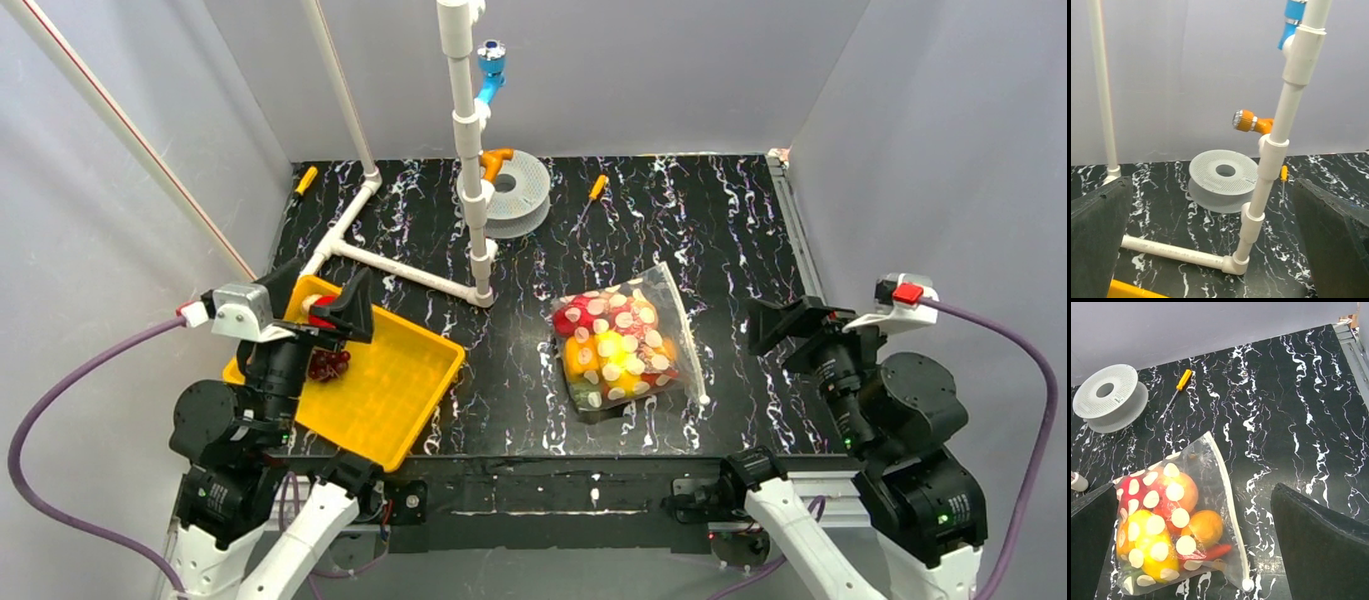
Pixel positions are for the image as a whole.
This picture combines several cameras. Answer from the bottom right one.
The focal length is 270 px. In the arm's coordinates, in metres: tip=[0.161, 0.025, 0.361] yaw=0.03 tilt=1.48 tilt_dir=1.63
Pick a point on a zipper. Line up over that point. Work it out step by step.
Zipper: at (1232, 513)
Going straight down, the gripper lands at: (1262, 584)
Gap right in the picture ≈ -0.025 m
Gap up in the picture ≈ 0.095 m
Picture right, in the arm's axes = (cos(yaw), sin(yaw)) = (cos(0.03), sin(0.03)) = (1.000, 0.030)
Picture up, in the arm's axes = (-sin(yaw), cos(yaw)) = (-0.030, 1.000)
Move = gap right × picture right + gap up × picture up = -0.025 × (1.000, 0.030) + 0.095 × (-0.030, 1.000) = (-0.028, 0.094) m
Goal = tip + move = (0.161, 0.025) + (-0.028, 0.094) = (0.133, 0.119) m
Length of the move = √((-0.028)² + 0.094²) = 0.098 m
Lined up already (within 0.02 m)? 0.098 ≥ 0.02, so no
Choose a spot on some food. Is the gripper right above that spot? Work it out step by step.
Food: at (1206, 525)
Going straight down, the gripper lands at: (1262, 584)
Gap right in the picture ≈ -0.066 m
Gap up in the picture ≈ 0.075 m
Picture right, in the arm's axes = (cos(yaw), sin(yaw)) = (cos(0.03), sin(0.03)) = (1.000, 0.030)
Picture up, in the arm's axes = (-sin(yaw), cos(yaw)) = (-0.030, 1.000)
Move = gap right × picture right + gap up × picture up = -0.066 × (1.000, 0.030) + 0.075 × (-0.030, 1.000) = (-0.068, 0.073) m
Goal = tip + move = (0.161, 0.025) + (-0.068, 0.073) = (0.093, 0.098) m
Length of the move = √((-0.068)² + 0.073²) = 0.100 m
Lined up (within 0.02 m)? 0.100 ≥ 0.02, so no
